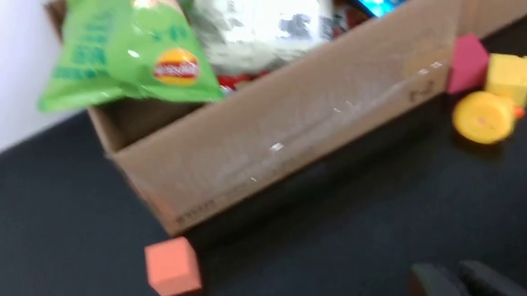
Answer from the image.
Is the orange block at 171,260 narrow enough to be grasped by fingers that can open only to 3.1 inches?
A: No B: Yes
B

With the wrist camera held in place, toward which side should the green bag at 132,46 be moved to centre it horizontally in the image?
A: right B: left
A

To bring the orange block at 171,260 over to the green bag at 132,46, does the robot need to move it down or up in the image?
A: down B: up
B

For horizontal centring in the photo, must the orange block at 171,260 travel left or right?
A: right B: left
A

